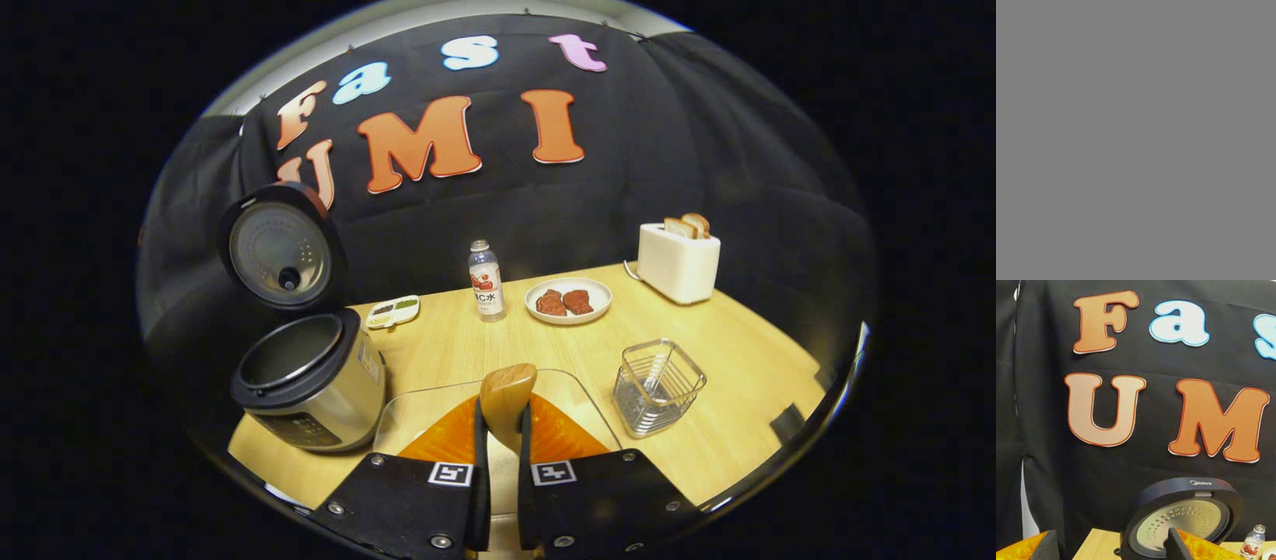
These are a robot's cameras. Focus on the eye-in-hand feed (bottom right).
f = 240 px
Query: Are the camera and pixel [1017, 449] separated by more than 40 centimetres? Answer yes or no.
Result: yes
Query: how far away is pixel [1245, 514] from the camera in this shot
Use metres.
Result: approx. 0.841 metres
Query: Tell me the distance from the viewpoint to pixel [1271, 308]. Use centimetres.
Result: approx. 81.4 centimetres
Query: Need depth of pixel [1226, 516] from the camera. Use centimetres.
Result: approx. 40.0 centimetres
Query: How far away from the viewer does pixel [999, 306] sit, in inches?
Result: approx. 31.5 inches
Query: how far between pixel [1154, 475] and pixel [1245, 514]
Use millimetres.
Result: approx. 444 millimetres
